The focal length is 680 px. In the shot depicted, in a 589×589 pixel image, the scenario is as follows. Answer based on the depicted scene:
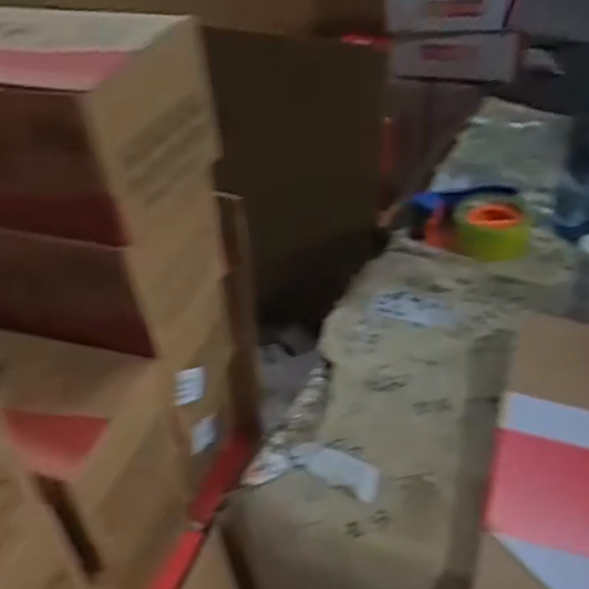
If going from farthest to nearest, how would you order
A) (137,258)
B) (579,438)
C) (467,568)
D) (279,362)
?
(279,362) → (579,438) → (467,568) → (137,258)

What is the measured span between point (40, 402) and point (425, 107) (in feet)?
5.298

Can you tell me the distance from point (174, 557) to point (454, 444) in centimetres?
29.7

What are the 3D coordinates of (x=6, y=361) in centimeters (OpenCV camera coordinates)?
(-22.8, 5.3, 52.8)

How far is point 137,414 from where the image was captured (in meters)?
0.519

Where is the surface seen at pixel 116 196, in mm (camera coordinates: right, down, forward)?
(-117, -63, 449)

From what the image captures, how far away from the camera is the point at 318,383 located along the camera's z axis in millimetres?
758

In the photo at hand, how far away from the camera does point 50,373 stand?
502mm

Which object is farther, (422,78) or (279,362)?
(422,78)

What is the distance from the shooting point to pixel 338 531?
1.982ft

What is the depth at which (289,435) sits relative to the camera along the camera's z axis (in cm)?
69.6

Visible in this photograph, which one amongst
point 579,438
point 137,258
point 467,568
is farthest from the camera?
point 579,438

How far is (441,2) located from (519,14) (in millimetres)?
480

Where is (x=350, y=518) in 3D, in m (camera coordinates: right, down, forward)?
(0.051, 0.206, 0.613)

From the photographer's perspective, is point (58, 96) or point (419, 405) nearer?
point (58, 96)

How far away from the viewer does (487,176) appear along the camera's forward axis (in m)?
1.209

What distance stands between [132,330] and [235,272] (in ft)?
0.493

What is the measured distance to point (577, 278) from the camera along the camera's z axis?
0.869 meters

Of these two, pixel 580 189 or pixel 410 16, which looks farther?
pixel 410 16

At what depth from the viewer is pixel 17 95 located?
42.6 centimetres

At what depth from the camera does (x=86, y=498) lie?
46.1 cm

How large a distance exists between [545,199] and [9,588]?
3.057 ft

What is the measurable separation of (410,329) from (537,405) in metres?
0.178
